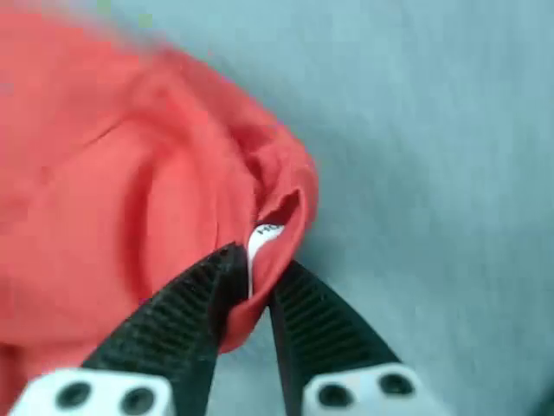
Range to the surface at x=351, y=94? approx. 228 mm
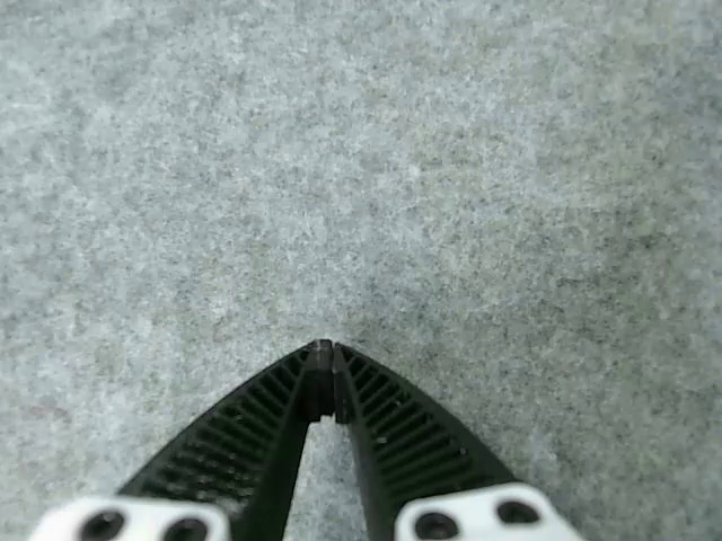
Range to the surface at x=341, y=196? approx. 136 mm
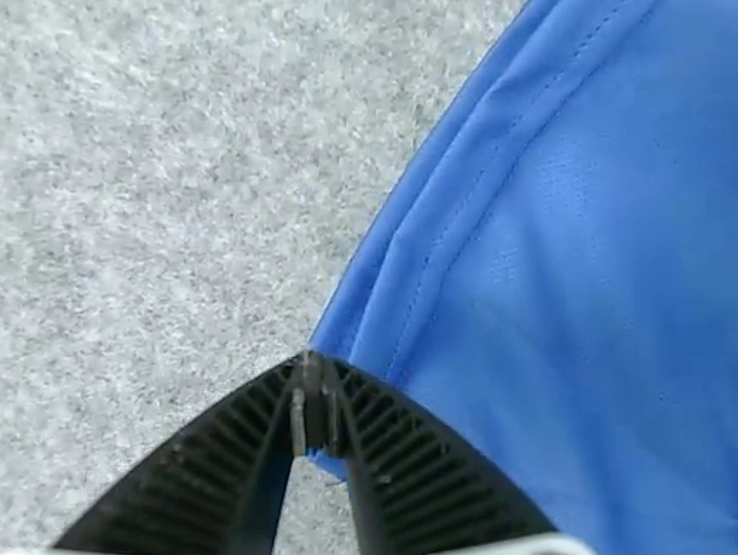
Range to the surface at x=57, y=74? approx. 163 mm
